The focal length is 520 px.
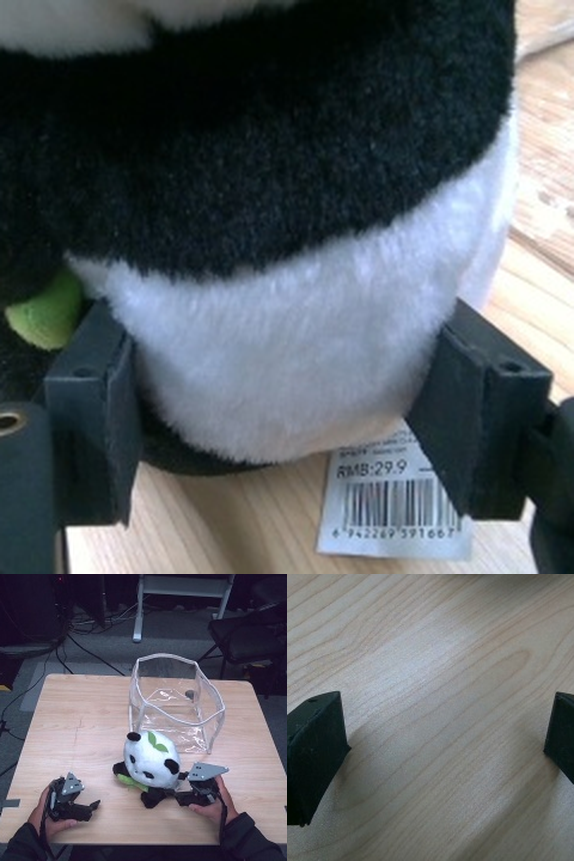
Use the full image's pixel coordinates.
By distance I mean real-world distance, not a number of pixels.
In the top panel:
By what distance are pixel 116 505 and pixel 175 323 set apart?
0.03 metres

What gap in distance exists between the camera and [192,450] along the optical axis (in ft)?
0.30

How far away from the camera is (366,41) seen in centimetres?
6.8

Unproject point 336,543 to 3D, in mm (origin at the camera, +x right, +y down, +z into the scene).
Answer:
(11, 61, 124)

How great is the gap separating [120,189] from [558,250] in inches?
6.59

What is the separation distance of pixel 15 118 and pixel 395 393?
7.3cm

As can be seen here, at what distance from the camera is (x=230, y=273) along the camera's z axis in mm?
71

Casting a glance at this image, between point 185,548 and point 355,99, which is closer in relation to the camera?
point 355,99

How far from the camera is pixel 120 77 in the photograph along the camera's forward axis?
0.218 feet

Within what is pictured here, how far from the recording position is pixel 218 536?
0.12 m

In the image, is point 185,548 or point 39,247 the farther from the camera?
point 185,548

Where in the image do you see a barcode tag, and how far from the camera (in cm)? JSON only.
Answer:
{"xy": [395, 503], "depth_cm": 13.0}

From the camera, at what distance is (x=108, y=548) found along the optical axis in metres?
0.12

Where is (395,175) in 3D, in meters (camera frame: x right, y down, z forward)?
(0.014, -0.015, 0.072)

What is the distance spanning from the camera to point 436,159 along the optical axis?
7.3cm

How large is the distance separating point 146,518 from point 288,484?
0.119ft

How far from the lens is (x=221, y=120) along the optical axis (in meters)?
0.07

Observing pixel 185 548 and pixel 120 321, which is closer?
pixel 120 321
